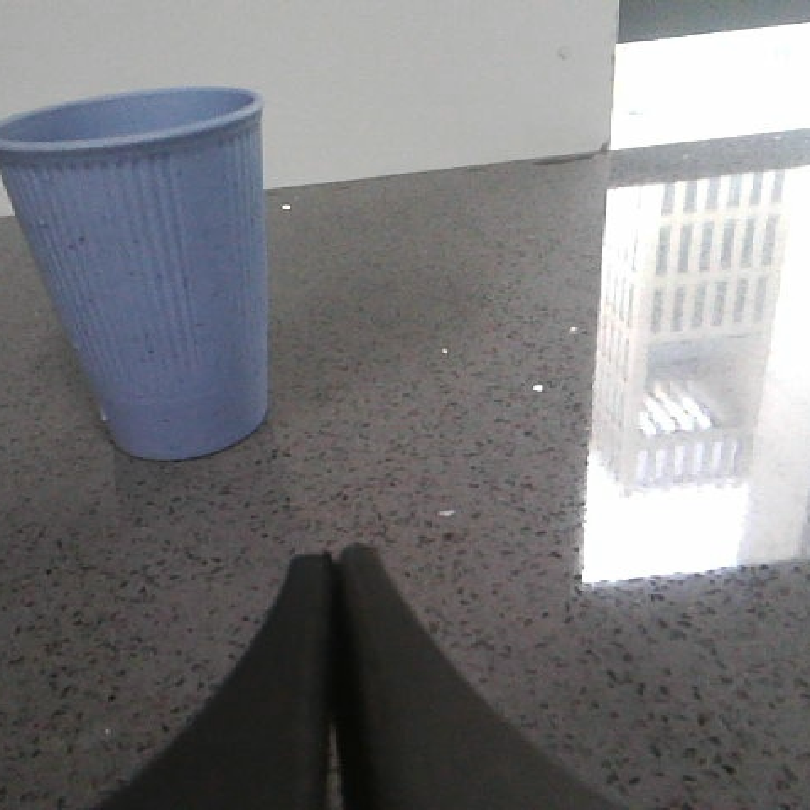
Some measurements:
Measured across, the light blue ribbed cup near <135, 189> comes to 7 cm.
